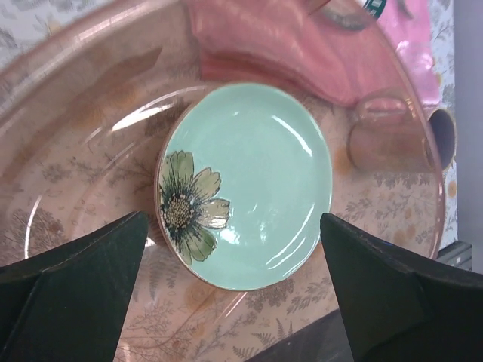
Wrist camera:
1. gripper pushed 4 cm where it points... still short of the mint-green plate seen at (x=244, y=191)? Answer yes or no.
yes
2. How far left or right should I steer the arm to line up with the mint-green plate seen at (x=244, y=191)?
right by 0.9 cm
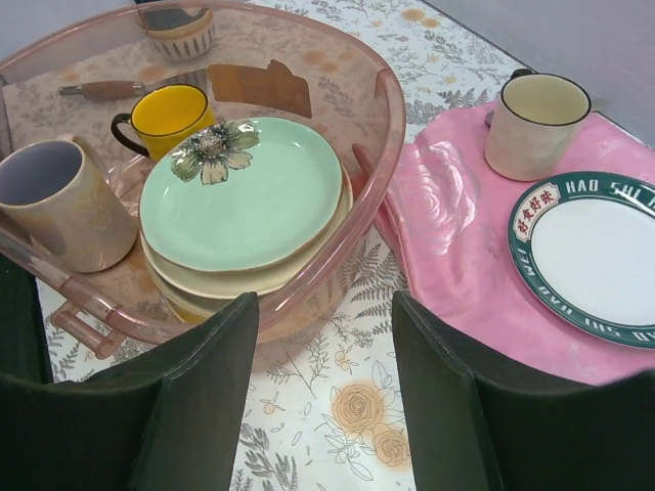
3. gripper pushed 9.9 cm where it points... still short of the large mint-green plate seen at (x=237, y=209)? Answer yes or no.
yes
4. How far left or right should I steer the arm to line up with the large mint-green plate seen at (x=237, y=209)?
left by 8.6 cm
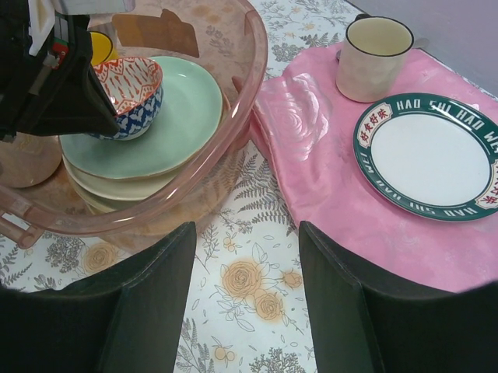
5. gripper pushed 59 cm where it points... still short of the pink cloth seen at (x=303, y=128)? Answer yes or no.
no
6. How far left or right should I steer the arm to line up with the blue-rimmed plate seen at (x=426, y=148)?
right by 23.7 cm
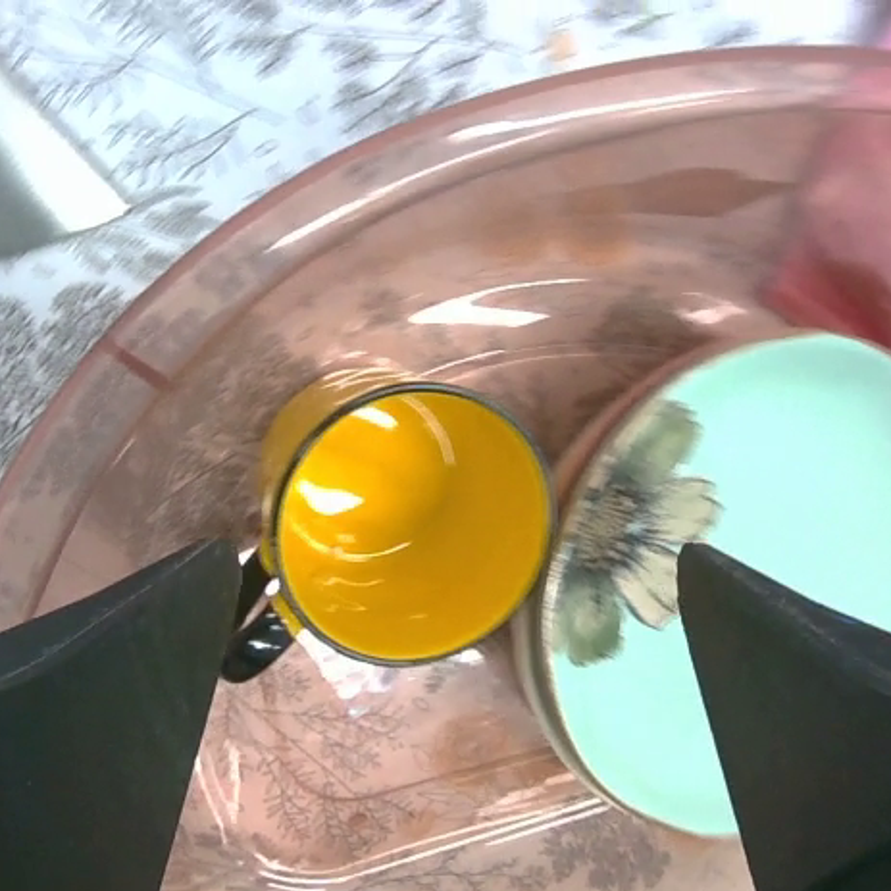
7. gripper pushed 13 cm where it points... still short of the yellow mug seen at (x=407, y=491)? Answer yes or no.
no
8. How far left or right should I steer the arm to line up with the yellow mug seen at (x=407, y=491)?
left by 2.1 cm
